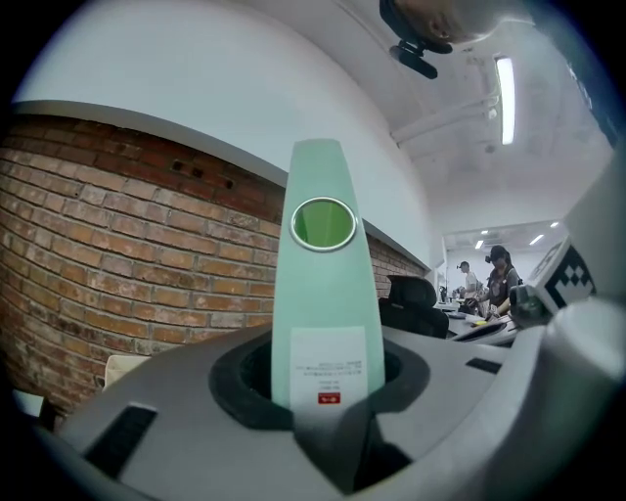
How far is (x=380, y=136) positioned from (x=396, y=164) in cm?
33.4

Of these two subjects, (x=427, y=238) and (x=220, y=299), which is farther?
(x=427, y=238)

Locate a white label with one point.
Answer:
(328,368)

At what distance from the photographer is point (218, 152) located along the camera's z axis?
364mm

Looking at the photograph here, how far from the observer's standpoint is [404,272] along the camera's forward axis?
58.64 inches

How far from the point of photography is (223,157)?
0.39 metres

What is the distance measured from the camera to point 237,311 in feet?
1.46

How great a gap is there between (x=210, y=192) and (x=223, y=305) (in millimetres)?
378

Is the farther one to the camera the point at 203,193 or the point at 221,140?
the point at 203,193

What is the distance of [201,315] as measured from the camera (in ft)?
1.21

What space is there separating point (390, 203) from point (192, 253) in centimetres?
120.4

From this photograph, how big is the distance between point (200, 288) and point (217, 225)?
20.6 cm

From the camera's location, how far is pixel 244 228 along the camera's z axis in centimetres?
48.7

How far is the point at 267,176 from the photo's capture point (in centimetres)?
48.4

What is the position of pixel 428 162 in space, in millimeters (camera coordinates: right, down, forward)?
(1845, -1404, 1849)

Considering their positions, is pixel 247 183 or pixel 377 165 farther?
pixel 377 165

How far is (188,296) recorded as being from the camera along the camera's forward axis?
1.157ft

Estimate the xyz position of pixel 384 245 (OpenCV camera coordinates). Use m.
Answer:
(0.586, -0.034, 1.177)
